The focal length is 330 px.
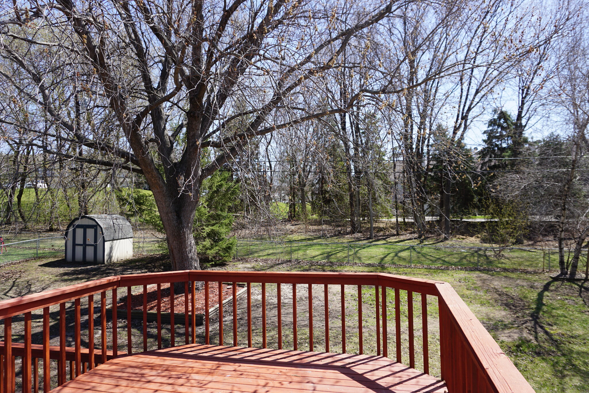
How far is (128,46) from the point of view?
4.80 meters

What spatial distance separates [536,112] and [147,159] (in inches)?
531

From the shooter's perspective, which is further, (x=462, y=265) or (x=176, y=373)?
(x=462, y=265)

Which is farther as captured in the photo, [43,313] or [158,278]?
[158,278]

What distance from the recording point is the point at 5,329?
2.22 meters

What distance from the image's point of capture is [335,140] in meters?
5.45

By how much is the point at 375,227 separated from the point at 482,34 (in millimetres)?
14956

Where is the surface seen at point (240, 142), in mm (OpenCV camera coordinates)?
(-726, -724, 4449)

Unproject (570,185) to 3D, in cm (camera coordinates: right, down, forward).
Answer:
(813, -33, 973)

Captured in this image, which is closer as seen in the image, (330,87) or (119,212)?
(330,87)

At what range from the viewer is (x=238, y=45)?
4.79m

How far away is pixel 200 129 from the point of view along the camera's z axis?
662cm

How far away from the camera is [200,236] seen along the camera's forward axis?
1105 cm

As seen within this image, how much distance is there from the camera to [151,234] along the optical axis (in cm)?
1287

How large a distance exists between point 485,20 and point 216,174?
828cm

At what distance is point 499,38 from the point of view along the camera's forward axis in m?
5.12

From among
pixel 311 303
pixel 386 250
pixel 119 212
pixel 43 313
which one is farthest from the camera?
pixel 386 250

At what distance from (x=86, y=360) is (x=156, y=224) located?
325 inches

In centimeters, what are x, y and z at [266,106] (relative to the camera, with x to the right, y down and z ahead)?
(-38, -121, 448)

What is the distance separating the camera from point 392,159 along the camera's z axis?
6.57m

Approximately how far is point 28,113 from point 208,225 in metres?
7.19

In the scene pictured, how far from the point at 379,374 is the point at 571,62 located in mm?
10755

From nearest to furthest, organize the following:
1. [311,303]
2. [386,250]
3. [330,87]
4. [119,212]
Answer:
[311,303] → [330,87] → [119,212] → [386,250]
